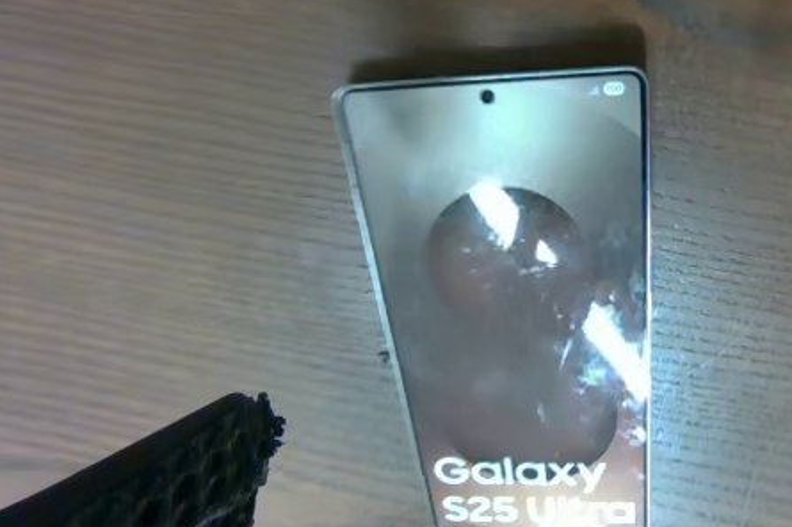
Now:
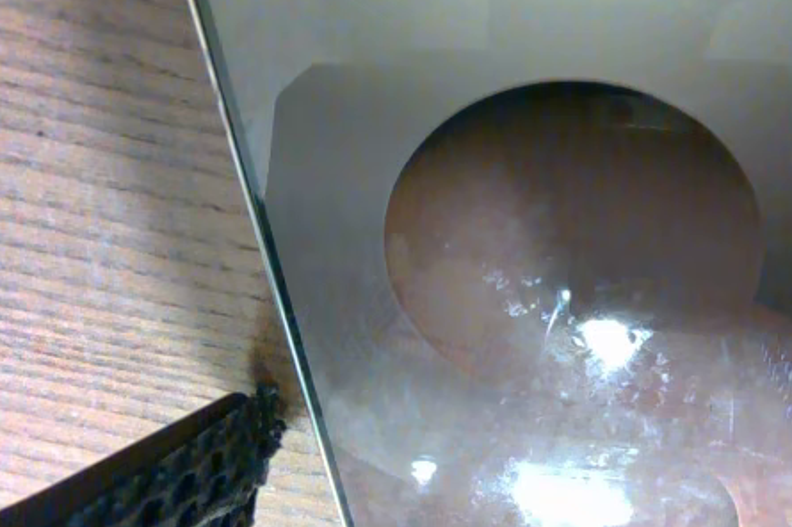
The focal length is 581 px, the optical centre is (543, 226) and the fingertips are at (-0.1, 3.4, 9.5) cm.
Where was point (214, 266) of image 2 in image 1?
[350, 276]
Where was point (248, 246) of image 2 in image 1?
[363, 265]
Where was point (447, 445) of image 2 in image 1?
[461, 363]
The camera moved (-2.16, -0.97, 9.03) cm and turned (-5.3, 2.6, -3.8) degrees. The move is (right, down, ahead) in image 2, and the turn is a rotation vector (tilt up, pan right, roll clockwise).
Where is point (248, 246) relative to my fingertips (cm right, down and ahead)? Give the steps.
In image 1: (363, 265)
Lens distortion: small
Corrected for the turn = (363, 265) rotated by (5.3, -2.6, 3.8) degrees = (333, 198)
Disparity in x = 333 − 248 = 85 px
Pixels from centre = 333 − 543 = -210 px
Depth = (focal length × move right − pixels from centre × move ahead) / disparity = (581 × (-2.16) − (-210) × 9.03) / 85 = (-1254.96 − (-1896.3)) / 85 = 641.34 / 85 = 7.5 cm
Right of the camera = (x − centre x) × depth / focal length = (248 − 543) × 7.5 / 581 = -3.8 cm
Down from the camera = (y − centre y) × depth / focal length = (246 − 226) × 7.5 / 581 = 0.3 cm
From the fingertips = (right, down, depth) − fingertips = (-3.8, 0.3, 7.5) − (-0.1, 3.4, 9.5) = (-3.7, -3.1, -2.0) cm
Would closing now pinch that exact spot? no
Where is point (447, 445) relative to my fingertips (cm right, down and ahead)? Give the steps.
In image 1: (461, 363)
Lens distortion: small
Corrected for the turn = (461, 363) rotated by (5.3, -2.6, 3.8) degrees = (428, 302)
Disparity in y = 302 − 445 = -143 px
Pixels from centre = 302 − 226 = 76 px
Depth = (focal length × move down − pixels from centre × move ahead) / disparity = (581 × (-0.97) − 76 × 9.03) / (-143) = (-563.57 − 686.28) / (-143) = -1249.85 / (-143) = 8.7 cm
Right of the camera = (x − centre x) × depth / focal length = (447 − 543) × 8.7 / 581 = -1.4 cm
Down from the camera = (y − centre y) × depth / focal length = (445 − 226) × 8.7 / 581 = 3.3 cm
From the fingertips = (right, down, depth) − fingertips = (-1.4, 3.3, 8.7) − (-0.1, 3.4, 9.5) = (-1.3, -0.1, -0.8) cm
Would closing now pinch that exact spot? yes
